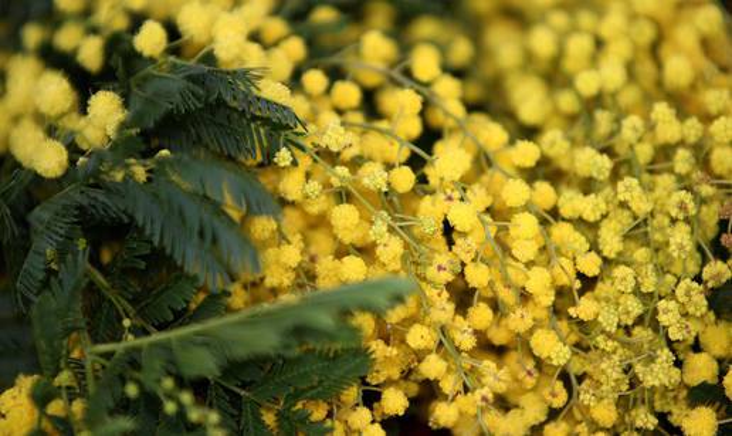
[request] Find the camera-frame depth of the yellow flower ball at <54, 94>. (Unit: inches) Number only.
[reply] 10.7
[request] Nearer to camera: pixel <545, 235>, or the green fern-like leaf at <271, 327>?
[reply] green fern-like leaf at <271, 327>
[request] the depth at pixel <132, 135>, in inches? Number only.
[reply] 9.8
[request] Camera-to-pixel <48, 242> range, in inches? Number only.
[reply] 9.9
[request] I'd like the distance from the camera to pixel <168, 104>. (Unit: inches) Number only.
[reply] 10.1
